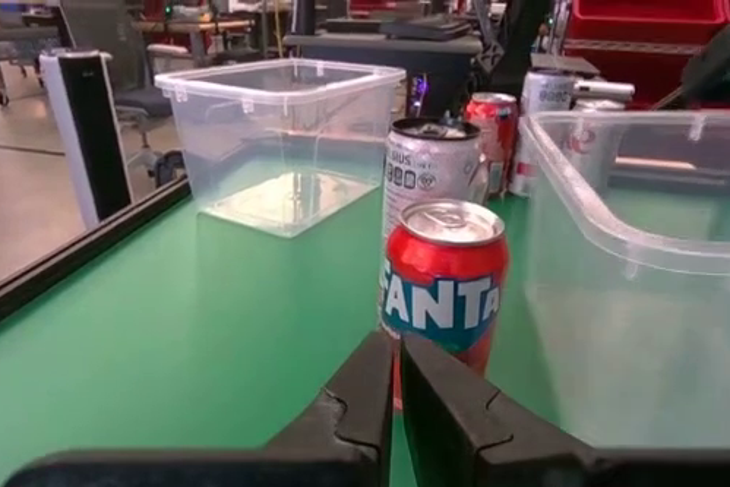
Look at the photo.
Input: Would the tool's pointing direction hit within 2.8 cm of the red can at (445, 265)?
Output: No
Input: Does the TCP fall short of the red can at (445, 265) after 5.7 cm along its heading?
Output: Yes
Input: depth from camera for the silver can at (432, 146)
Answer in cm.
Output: Roughly 26 cm.
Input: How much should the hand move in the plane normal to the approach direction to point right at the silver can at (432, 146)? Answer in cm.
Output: 3 cm to the right, 3 cm up.
